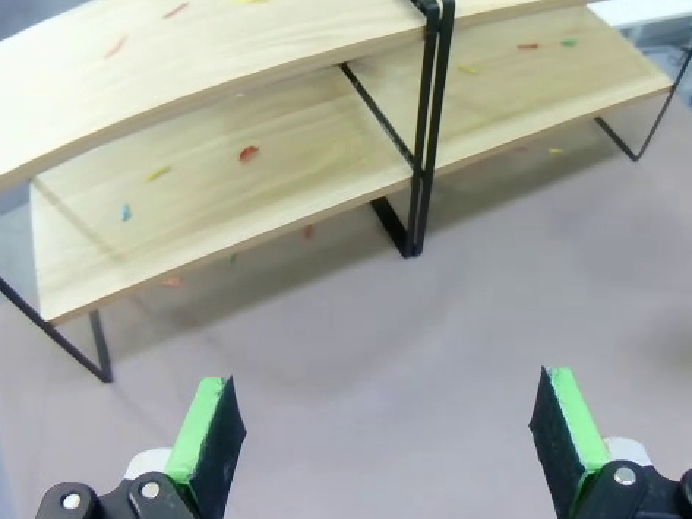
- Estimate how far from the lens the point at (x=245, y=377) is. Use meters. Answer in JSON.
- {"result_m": 0.594}
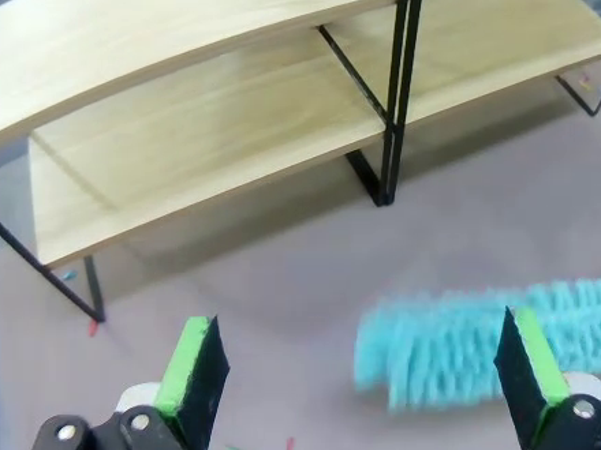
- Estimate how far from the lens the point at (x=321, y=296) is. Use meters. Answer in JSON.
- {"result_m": 0.610}
